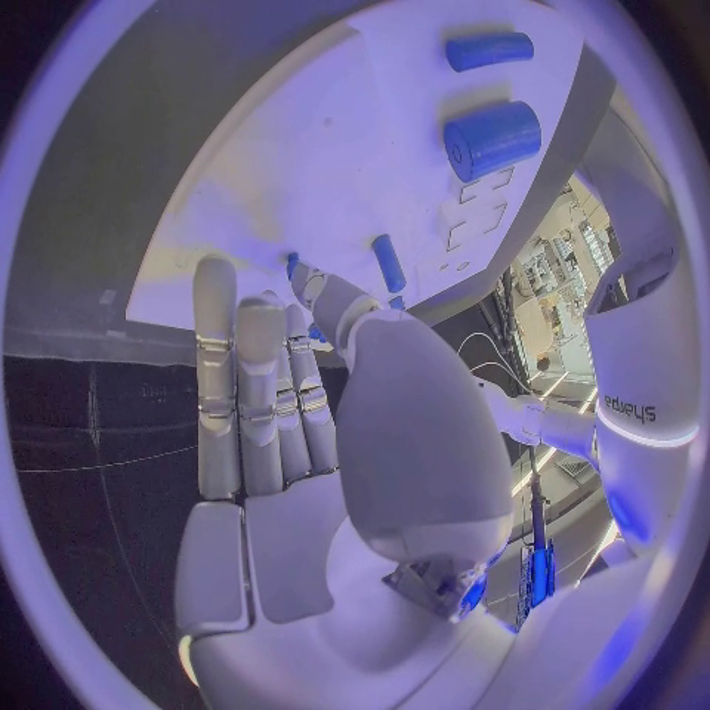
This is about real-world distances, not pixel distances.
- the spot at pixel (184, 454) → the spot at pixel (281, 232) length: 758 mm
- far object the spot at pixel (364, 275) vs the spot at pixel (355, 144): The spot at pixel (364, 275)
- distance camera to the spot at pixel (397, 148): 93 mm
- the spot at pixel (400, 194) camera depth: 127 mm
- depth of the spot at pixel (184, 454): 529 mm
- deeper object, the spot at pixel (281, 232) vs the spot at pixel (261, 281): The spot at pixel (261, 281)
